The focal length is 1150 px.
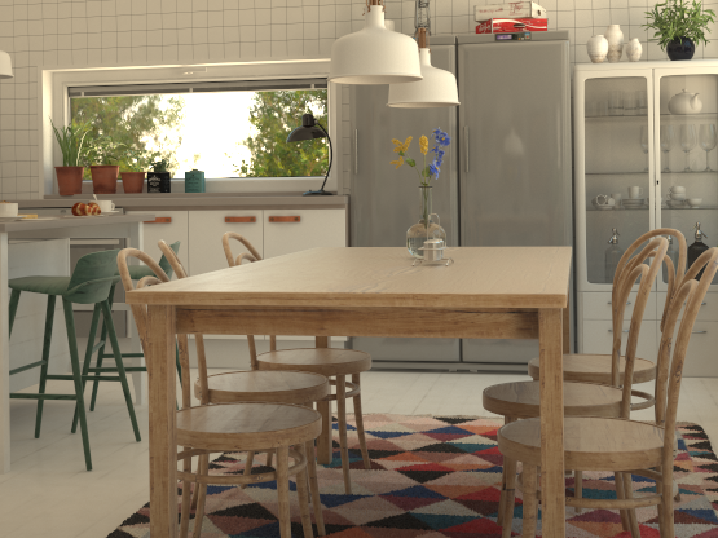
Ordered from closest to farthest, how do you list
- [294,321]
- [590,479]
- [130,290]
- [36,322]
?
1. [294,321]
2. [130,290]
3. [590,479]
4. [36,322]

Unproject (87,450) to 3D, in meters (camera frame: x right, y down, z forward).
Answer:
(-0.94, 0.63, 4.00)

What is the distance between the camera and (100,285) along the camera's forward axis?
4.18m

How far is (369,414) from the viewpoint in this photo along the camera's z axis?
4.91 metres

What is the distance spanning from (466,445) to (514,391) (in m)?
1.25

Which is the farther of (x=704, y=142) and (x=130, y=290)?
(x=704, y=142)

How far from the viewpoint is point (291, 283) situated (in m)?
2.52

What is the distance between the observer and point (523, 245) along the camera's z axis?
5900 mm

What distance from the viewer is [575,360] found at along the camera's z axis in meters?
3.66

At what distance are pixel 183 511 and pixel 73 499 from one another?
853 millimetres

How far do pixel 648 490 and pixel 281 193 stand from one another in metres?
3.47

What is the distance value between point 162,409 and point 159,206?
3.88 m

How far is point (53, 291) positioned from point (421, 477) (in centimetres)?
143

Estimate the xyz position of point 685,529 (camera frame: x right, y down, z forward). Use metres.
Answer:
(0.90, 0.71, 3.25)

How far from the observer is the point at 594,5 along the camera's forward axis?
6.25 meters

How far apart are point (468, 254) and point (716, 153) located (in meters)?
2.66

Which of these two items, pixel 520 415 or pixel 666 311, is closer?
pixel 520 415

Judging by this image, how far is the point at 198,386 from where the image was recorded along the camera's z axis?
3.22 m

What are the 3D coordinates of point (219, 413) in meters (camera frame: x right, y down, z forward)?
(-0.34, 0.35, 2.84)

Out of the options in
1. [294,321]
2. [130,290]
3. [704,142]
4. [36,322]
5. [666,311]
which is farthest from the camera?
[704,142]

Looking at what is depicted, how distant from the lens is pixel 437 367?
6.04 metres

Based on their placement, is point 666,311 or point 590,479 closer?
point 666,311

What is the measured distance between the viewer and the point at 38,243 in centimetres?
495
